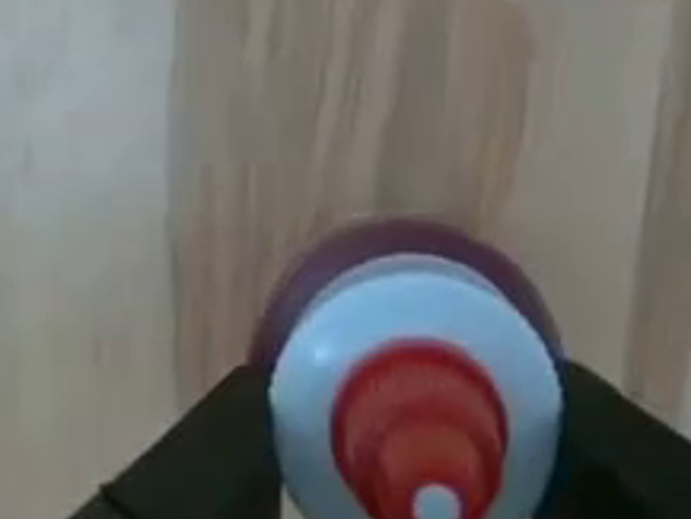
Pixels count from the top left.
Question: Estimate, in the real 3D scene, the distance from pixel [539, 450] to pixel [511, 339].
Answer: That's roughly 1.0 cm.

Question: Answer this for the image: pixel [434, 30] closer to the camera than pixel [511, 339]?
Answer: No.

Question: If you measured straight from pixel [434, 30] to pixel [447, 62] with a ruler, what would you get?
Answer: Around 0.6 cm, point to point.

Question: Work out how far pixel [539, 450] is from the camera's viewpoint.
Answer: About 9.1 cm from the camera.

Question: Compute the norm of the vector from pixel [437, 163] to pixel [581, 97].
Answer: Around 2.8 cm.

